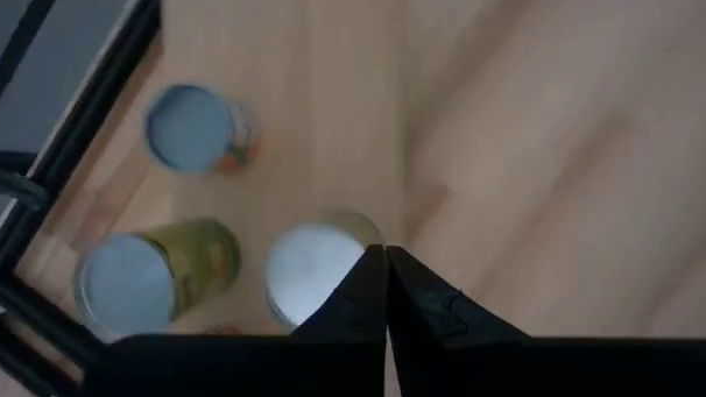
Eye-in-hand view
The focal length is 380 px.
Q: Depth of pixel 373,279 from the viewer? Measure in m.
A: 0.082 m
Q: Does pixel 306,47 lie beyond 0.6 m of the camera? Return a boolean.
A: false
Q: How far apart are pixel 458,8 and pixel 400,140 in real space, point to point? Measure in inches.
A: 5.4 in
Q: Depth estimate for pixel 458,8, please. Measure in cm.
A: 33.2 cm
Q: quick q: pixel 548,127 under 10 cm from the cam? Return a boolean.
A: false
